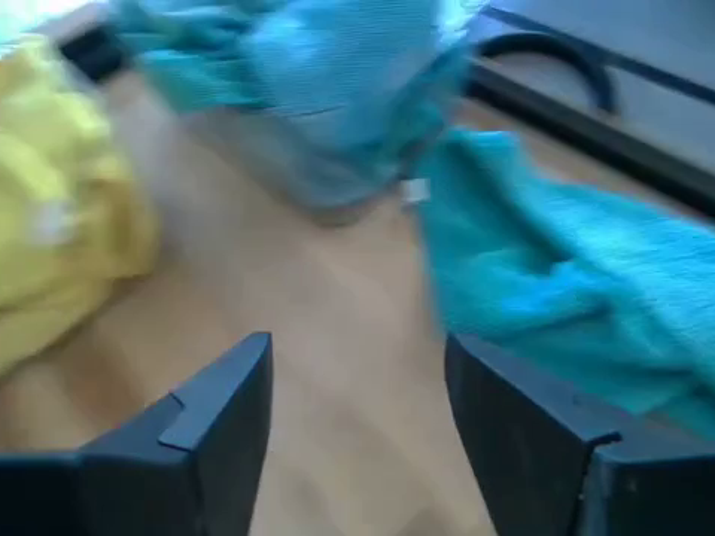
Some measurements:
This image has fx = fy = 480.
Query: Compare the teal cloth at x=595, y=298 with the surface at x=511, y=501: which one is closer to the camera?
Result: the surface at x=511, y=501
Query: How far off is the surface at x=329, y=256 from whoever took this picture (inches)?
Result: 12.7 in
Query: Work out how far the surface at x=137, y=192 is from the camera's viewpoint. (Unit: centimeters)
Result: 28.8 cm
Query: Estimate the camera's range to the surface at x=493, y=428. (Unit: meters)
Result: 0.085 m
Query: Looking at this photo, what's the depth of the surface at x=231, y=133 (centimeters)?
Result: 32.0 cm
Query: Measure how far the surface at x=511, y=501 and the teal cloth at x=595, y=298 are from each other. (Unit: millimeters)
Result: 190 mm
